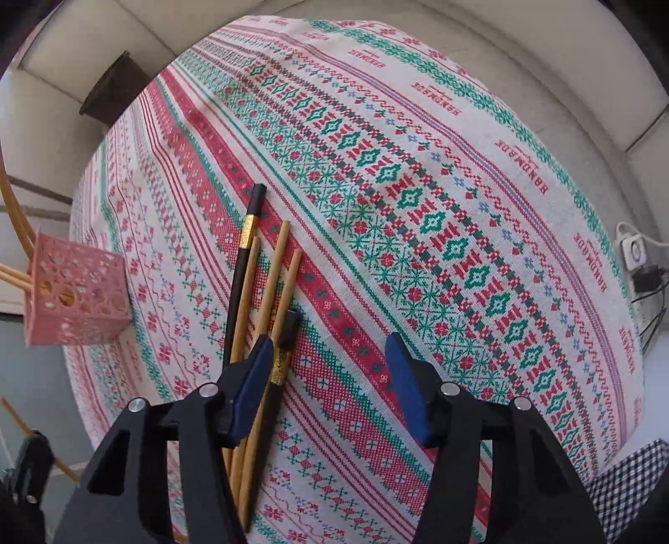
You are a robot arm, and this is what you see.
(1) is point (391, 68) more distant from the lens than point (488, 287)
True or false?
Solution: true
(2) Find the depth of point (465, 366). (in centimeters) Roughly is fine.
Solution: 11
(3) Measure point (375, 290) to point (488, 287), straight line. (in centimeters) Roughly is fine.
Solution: 6
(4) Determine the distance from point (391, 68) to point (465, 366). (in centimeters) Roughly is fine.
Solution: 20
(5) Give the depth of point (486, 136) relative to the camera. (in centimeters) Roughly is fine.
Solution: 12
